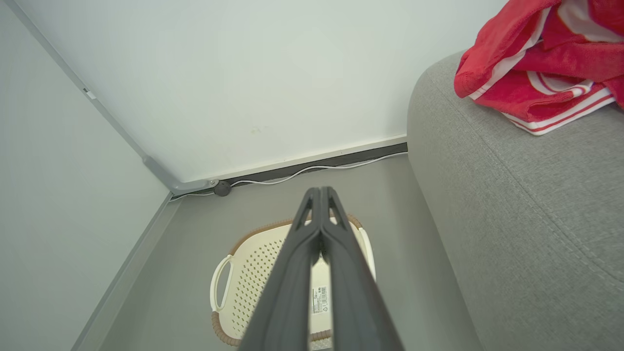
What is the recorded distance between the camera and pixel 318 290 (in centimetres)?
49.2

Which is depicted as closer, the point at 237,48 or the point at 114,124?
the point at 237,48

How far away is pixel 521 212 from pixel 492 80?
0.16 metres

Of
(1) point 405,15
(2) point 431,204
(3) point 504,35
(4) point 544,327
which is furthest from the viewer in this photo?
(1) point 405,15

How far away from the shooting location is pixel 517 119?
235 millimetres

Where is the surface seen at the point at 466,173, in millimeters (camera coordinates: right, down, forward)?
(180, -3, 279)

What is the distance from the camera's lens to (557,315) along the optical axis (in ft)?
0.55

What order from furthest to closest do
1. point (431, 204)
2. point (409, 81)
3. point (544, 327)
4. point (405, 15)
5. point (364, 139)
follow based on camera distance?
point (364, 139) > point (409, 81) > point (405, 15) > point (431, 204) > point (544, 327)

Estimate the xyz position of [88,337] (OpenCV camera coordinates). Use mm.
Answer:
(-518, 375, 527)

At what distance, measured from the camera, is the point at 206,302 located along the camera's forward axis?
0.56 metres

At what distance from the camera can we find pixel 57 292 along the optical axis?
48.8 centimetres

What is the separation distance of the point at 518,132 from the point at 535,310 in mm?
165

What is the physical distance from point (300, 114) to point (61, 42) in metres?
0.62

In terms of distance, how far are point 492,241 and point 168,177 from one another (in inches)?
34.76

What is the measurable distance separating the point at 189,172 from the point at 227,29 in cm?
48.8

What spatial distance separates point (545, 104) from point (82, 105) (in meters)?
0.92

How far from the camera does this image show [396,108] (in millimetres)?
639

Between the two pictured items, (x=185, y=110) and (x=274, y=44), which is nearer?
(x=274, y=44)

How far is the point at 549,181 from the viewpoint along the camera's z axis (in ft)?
0.65

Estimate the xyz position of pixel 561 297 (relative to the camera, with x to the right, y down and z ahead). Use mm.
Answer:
(181, 88, 165)

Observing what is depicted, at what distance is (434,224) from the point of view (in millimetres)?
522

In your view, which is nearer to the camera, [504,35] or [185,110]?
[504,35]

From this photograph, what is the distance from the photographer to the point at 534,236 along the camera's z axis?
192 mm
